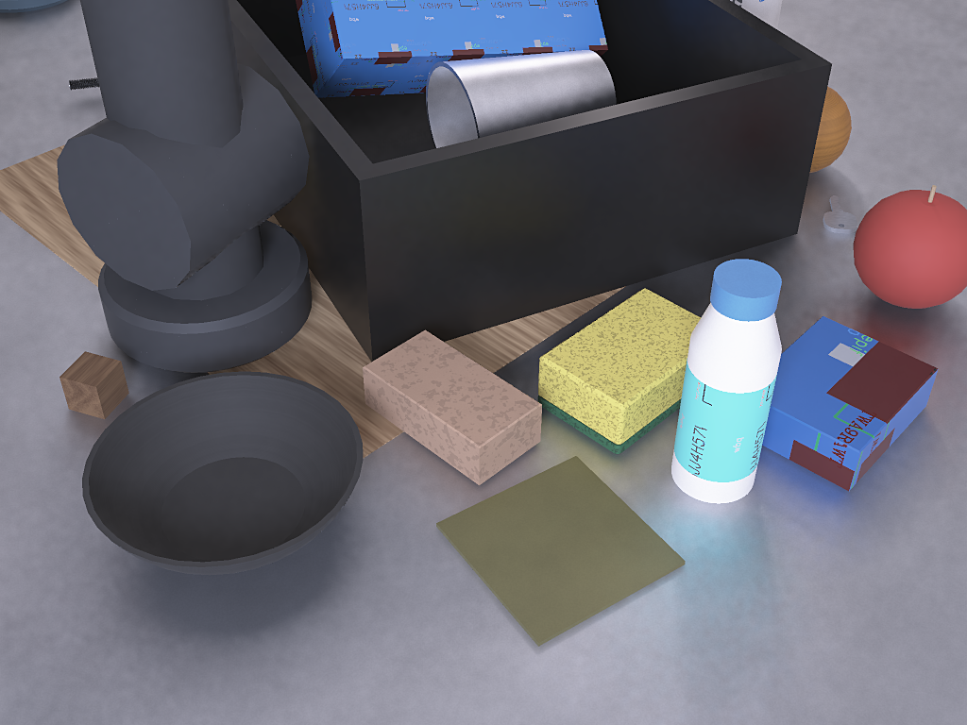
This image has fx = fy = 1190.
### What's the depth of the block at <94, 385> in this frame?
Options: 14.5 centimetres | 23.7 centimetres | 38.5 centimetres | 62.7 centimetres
62.7 centimetres

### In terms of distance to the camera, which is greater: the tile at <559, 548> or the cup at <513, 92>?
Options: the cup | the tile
the cup

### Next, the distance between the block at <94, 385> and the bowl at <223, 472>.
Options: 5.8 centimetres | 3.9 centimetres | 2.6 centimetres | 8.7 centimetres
8.7 centimetres

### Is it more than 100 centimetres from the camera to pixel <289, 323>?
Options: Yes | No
No

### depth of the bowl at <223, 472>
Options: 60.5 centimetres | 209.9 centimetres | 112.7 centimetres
60.5 centimetres

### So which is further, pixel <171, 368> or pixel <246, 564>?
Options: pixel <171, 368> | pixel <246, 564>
pixel <171, 368>

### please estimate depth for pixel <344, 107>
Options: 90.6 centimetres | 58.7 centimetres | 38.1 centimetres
90.6 centimetres

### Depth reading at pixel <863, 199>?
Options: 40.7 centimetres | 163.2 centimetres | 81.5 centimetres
81.5 centimetres

